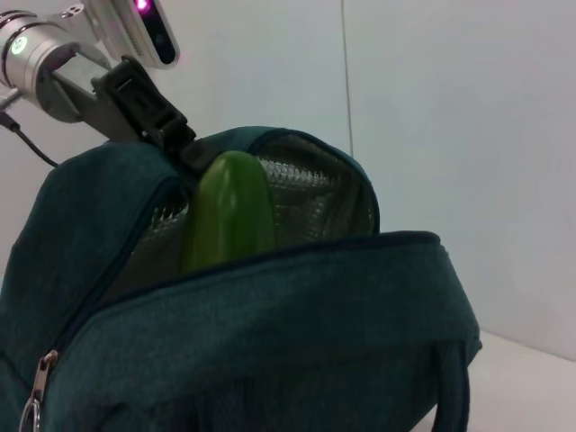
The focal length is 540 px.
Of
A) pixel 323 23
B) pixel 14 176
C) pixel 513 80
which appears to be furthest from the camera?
pixel 14 176

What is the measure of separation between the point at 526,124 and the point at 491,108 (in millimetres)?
33

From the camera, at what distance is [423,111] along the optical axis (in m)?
0.526

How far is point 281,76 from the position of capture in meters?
0.690

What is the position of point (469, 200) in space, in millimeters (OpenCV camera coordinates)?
(166, -16, 517)

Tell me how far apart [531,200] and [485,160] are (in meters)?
0.052

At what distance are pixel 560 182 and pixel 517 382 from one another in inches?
7.29

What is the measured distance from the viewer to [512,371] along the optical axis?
20.14 inches

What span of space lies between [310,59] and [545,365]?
40.4 cm

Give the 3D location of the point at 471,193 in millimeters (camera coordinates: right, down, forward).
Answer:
(166, -23, 513)

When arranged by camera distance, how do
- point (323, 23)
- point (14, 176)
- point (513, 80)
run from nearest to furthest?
1. point (513, 80)
2. point (323, 23)
3. point (14, 176)

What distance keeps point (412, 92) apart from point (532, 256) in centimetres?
18.7

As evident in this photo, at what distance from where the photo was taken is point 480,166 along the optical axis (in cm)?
49.3

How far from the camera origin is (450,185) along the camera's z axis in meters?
0.531

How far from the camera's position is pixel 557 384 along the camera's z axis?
483 mm

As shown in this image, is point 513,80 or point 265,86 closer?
point 513,80

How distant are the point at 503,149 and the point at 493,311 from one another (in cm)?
16.9

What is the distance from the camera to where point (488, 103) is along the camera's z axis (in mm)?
465

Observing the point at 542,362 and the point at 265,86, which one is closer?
the point at 542,362

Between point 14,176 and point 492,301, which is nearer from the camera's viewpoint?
point 492,301

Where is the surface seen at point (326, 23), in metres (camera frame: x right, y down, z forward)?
(0.035, -0.211, 0.597)

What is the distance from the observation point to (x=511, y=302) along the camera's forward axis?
0.520 metres

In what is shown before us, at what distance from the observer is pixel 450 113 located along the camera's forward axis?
502 mm
